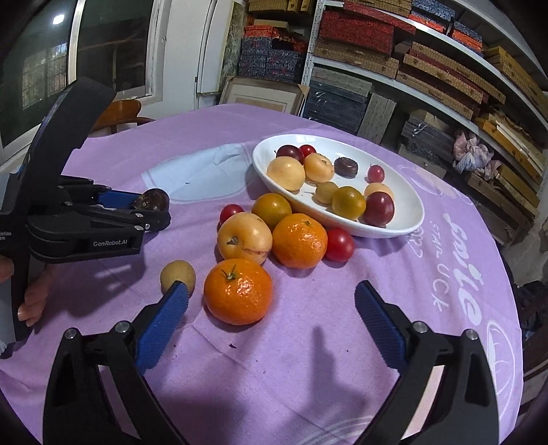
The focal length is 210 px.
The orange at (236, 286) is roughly 4.3cm across.
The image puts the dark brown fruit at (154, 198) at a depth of 19.3cm.
